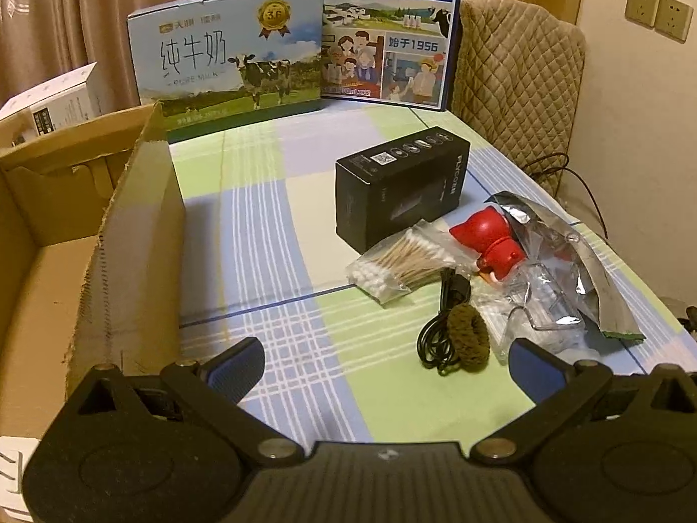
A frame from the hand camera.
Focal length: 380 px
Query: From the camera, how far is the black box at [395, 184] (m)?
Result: 0.298m
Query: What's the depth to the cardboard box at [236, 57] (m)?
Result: 0.431m
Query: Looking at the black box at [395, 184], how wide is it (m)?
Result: 0.078m
